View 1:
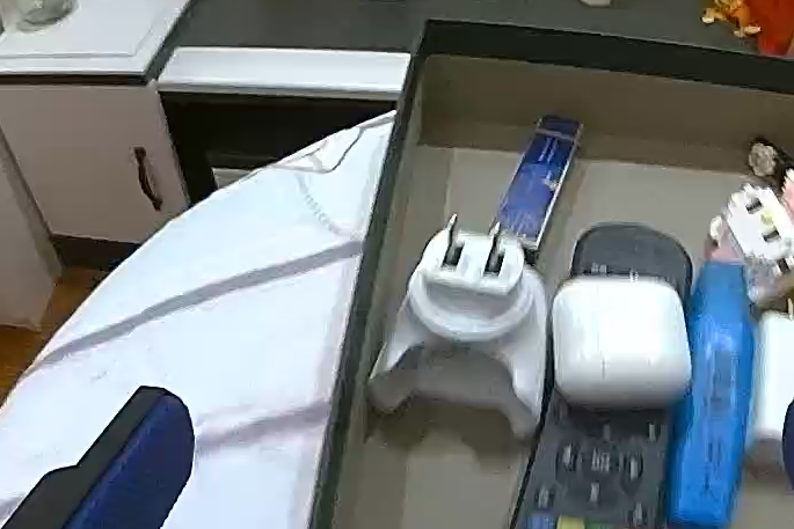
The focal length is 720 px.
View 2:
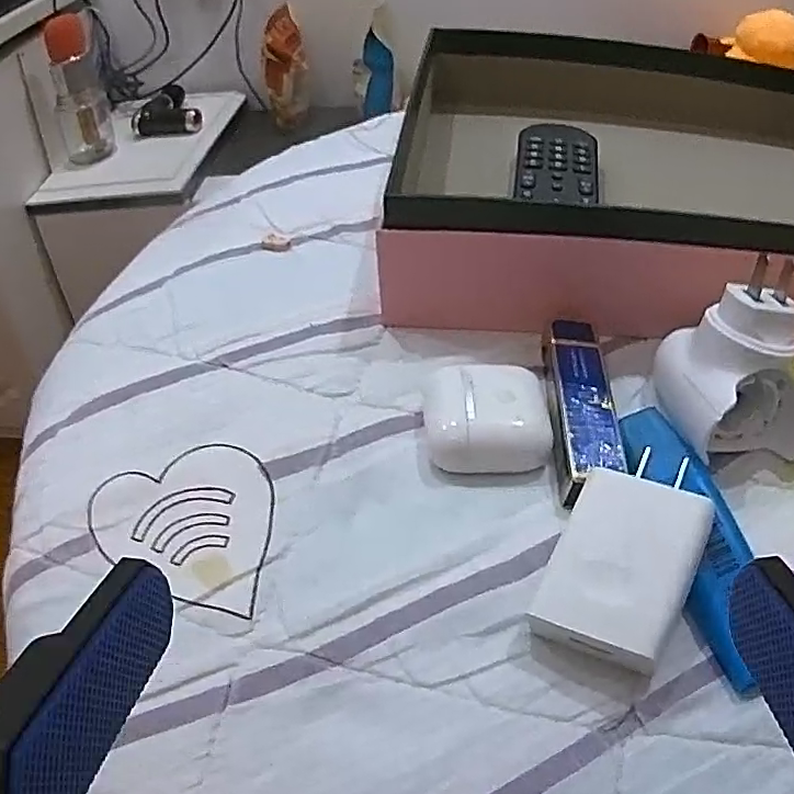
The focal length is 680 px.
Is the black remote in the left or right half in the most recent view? right
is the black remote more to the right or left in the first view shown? right
